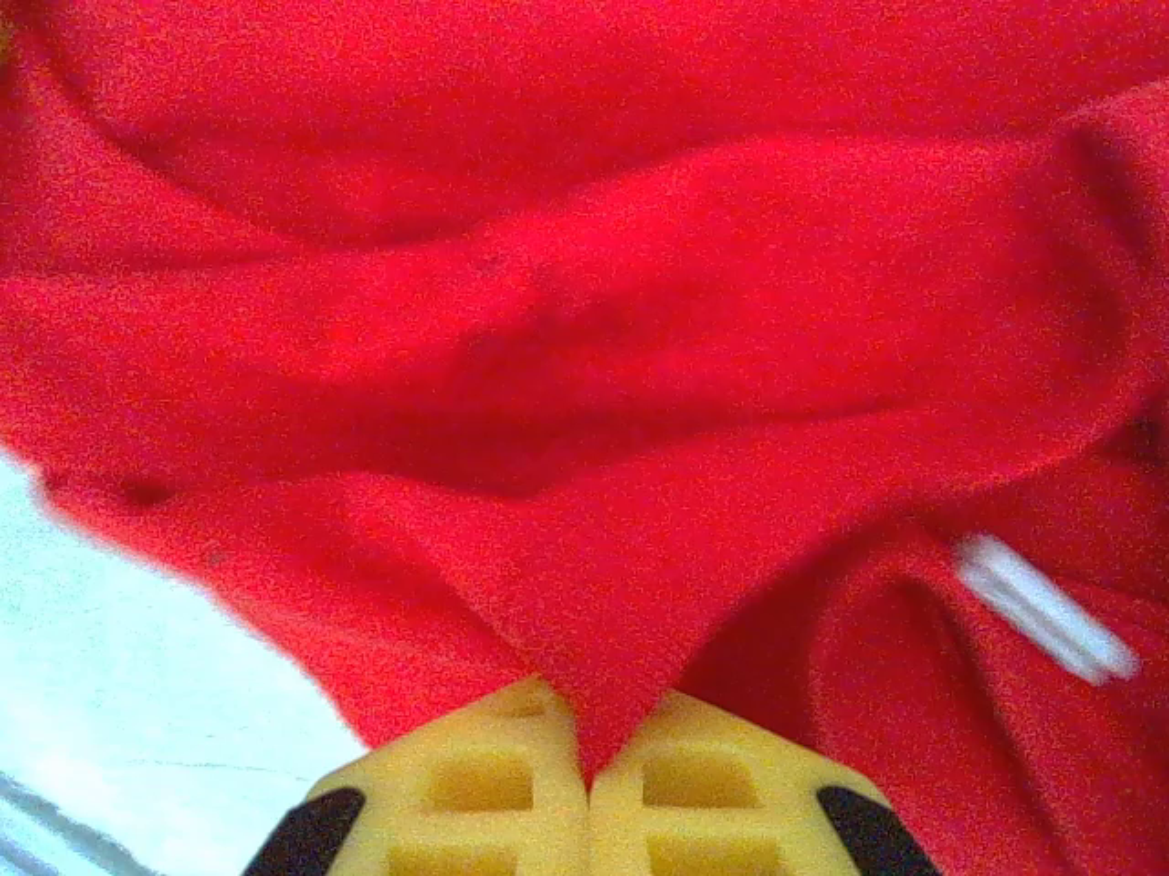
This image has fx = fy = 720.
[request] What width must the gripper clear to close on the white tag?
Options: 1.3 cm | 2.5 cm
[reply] 1.3 cm
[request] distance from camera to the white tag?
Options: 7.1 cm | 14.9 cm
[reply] 14.9 cm
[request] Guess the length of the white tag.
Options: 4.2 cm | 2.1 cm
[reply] 4.2 cm
